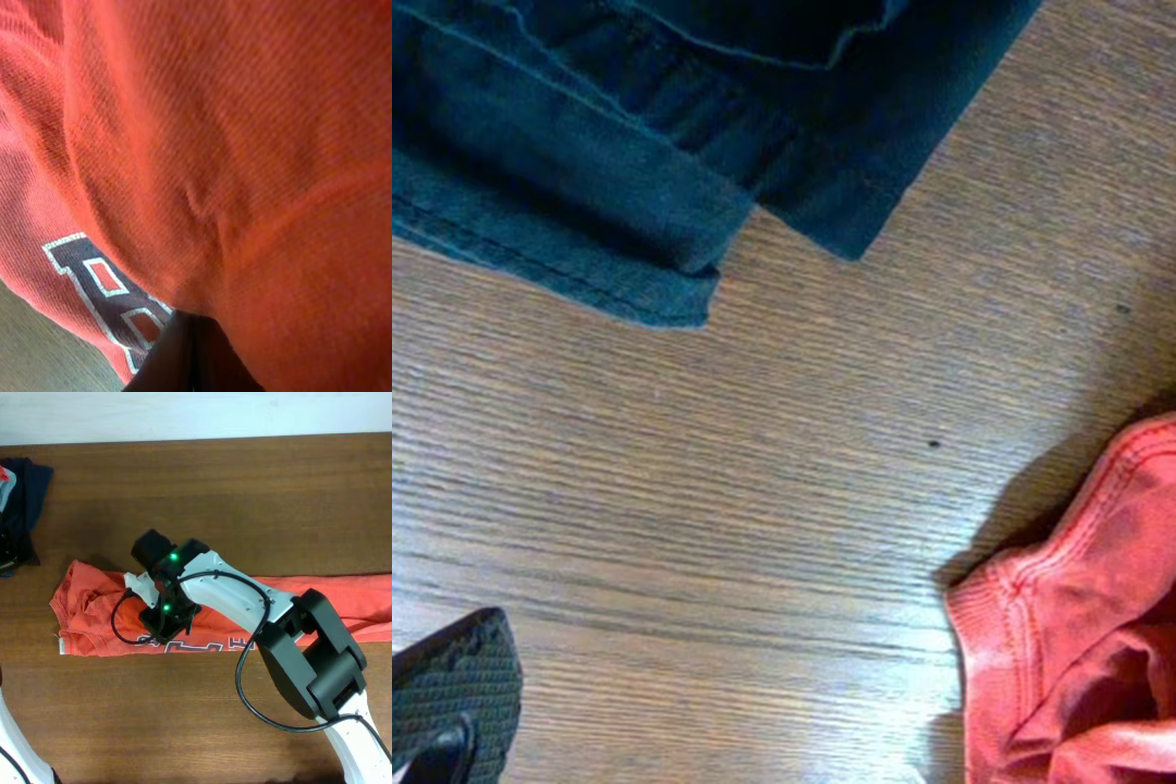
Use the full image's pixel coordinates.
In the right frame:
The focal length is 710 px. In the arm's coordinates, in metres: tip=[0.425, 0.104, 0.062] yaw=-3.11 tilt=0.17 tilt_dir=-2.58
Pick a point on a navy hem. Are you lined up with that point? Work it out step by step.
Navy hem: at (604, 132)
Where the gripper would land: (818, 430)
Gap right in the picture ≈ -0.032 m
Gap up in the picture ≈ 0.065 m
Picture right, in the arm's axes = (cos(yaw), sin(yaw)) = (cos(-3.11), sin(-3.11)) = (-1.000, -0.032)
Picture up, in the arm's axes = (-sin(yaw), cos(yaw)) = (0.032, -1.000)
Move = gap right × picture right + gap up × picture up = -0.032 × (-1.000, -0.032) + 0.065 × (0.032, -1.000) = (0.034, -0.064) m
Goal = tip + move = (0.425, 0.104) + (0.034, -0.064) = (0.459, 0.040) m
Distance to move = √(0.034² + (-0.064)²) = 0.072 m
Lined up (within 0.02 m)? 0.072 ≥ 0.02, so no
